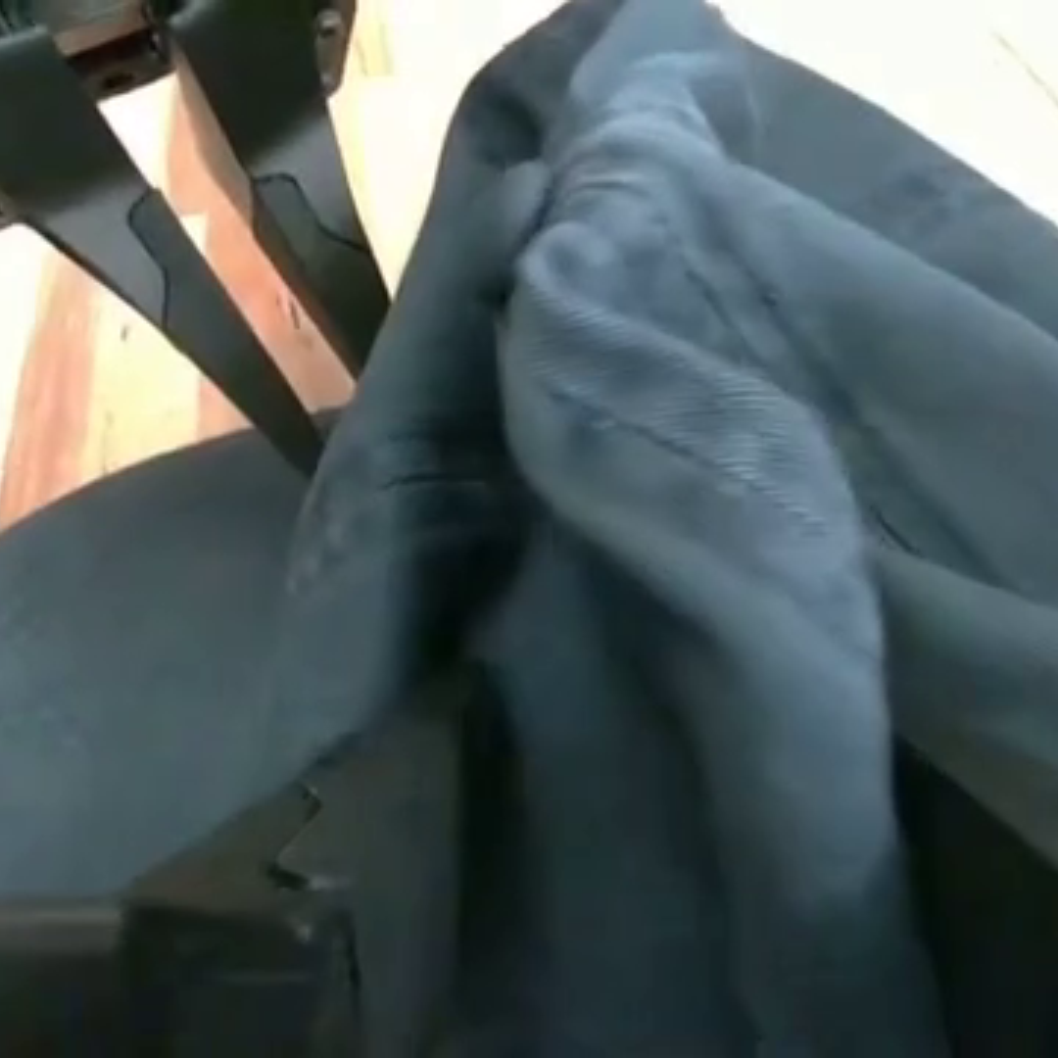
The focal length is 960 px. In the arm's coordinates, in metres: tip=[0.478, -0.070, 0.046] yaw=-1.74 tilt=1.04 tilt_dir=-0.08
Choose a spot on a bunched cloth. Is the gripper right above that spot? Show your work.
Bunched cloth: at (700, 504)
Going straight down, the gripper lands at: (663, 690)
Gap right in the image ≈ 0.005 m
Gap up in the image ≈ 0.004 m
Image right, in the arm's axes = (cos(yaw), sin(yaw)) = (cos(-1.74), sin(-1.74)) = (-0.168, -0.986)
Image up, in the arm's axes = (-sin(yaw), cos(yaw)) = (0.986, -0.168)
Move = gap right × image right + gap up × image up = 0.005 × (-0.168, -0.986) + 0.004 × (0.986, -0.168) = (0.003, -0.006) m
Goal = tip + move = (0.478, -0.070) + (0.003, -0.006) = (0.481, -0.076) m
Length of the move = √(0.003² + (-0.006)²) = 0.007 m
Lined up (within 0.02 m)? 0.007 < 0.02, so yes
